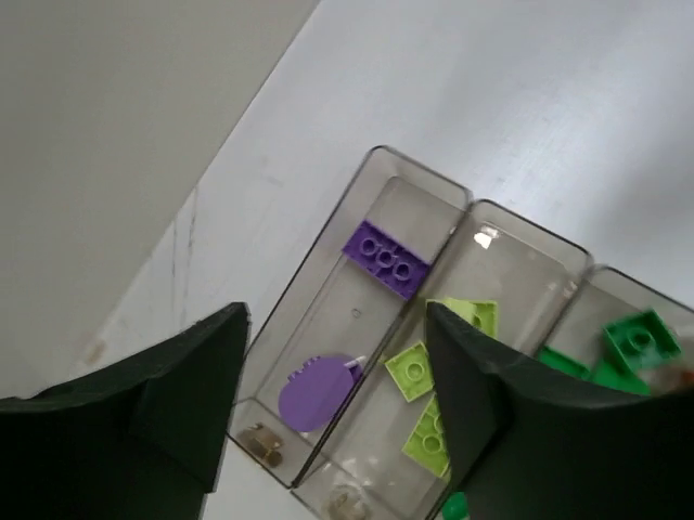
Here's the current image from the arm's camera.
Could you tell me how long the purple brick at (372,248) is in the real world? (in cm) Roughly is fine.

6 centimeters

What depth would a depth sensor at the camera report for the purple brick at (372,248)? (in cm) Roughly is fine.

32 centimeters

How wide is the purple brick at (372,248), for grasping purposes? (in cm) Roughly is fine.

3 centimeters

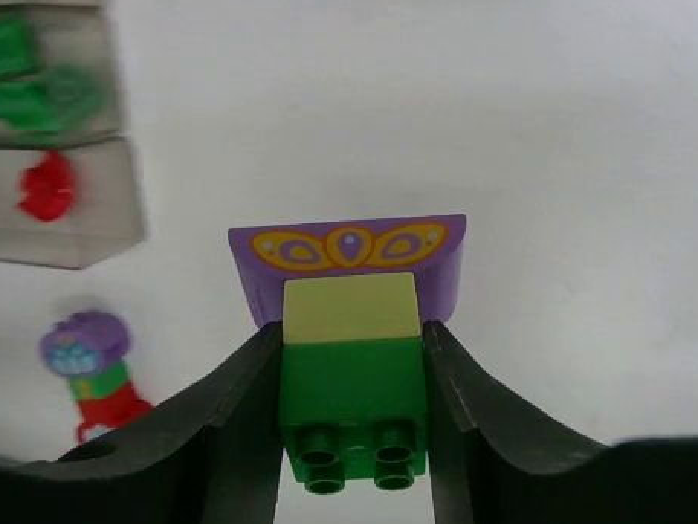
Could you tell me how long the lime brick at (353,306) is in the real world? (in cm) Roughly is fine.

3 centimeters

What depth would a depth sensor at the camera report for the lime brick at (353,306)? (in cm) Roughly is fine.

14 centimeters

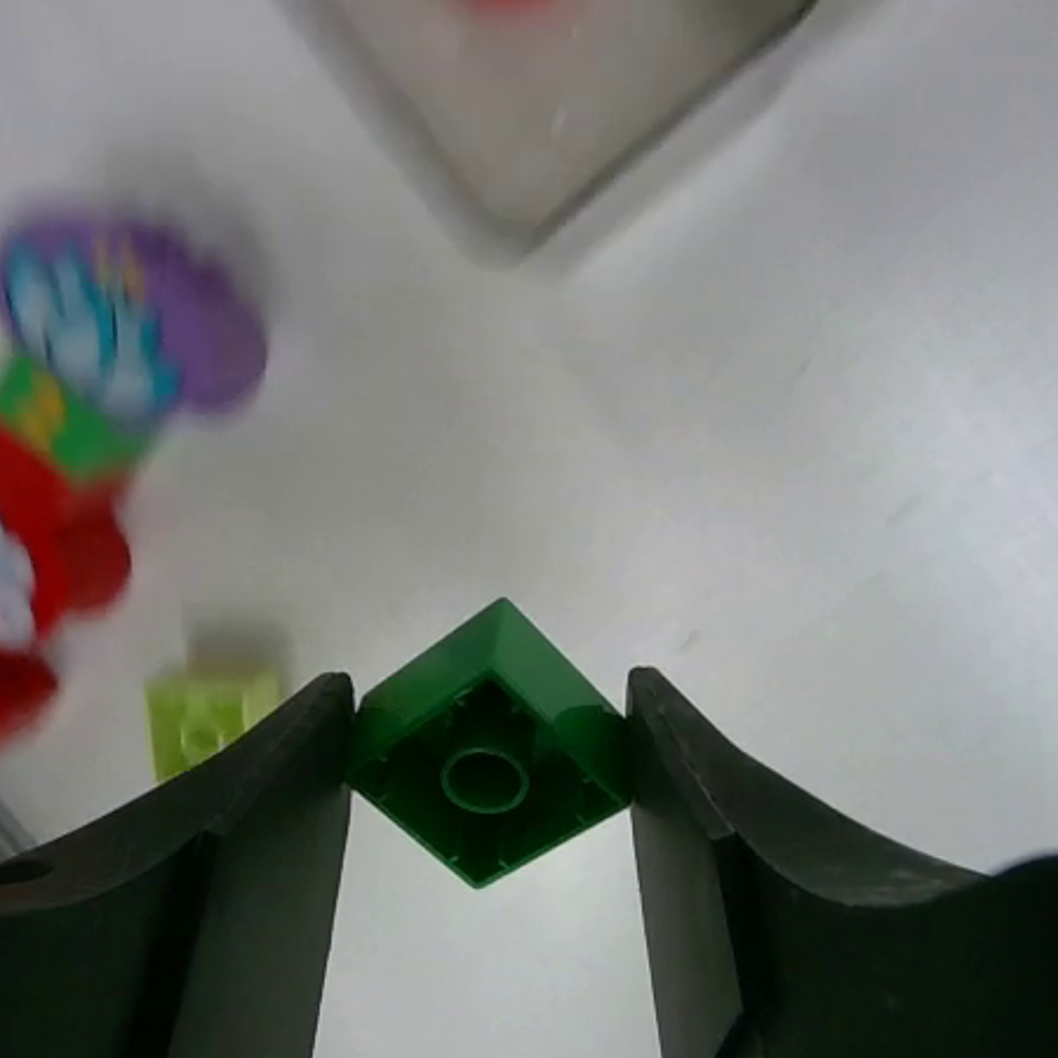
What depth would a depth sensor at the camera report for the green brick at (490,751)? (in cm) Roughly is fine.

14 centimeters

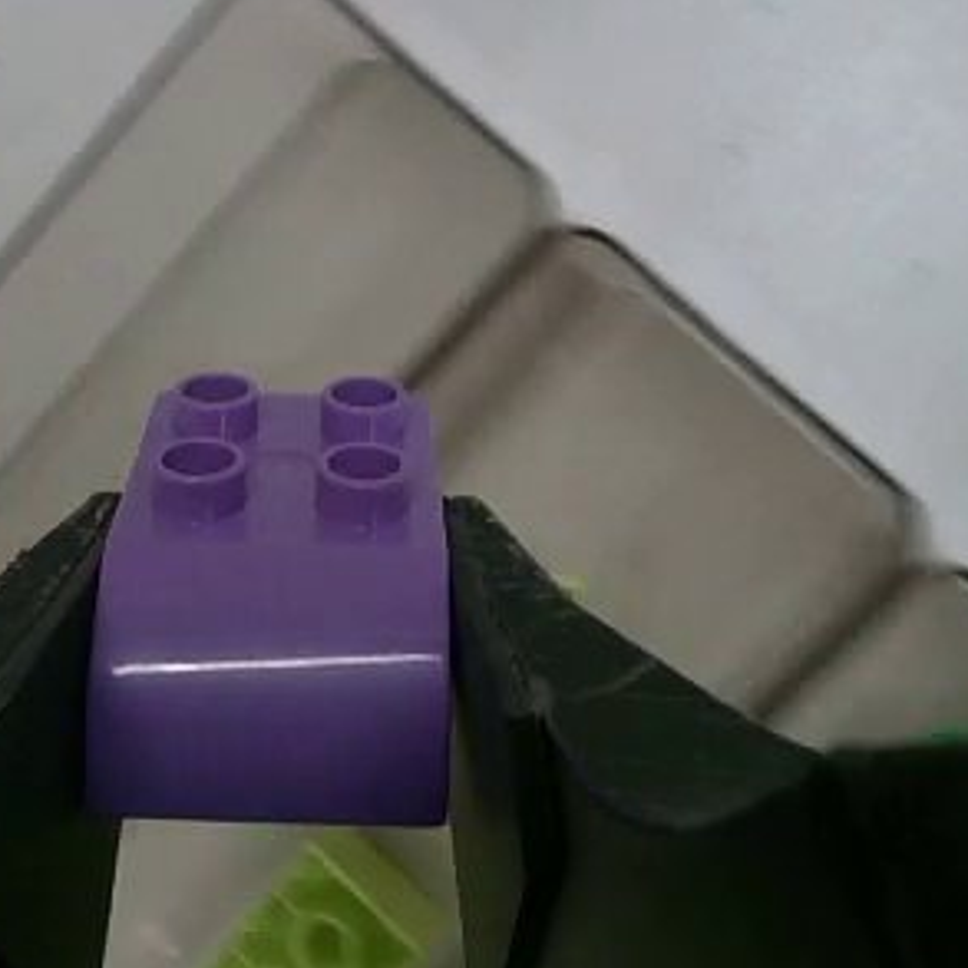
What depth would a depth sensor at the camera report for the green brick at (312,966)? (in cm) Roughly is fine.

26 centimeters

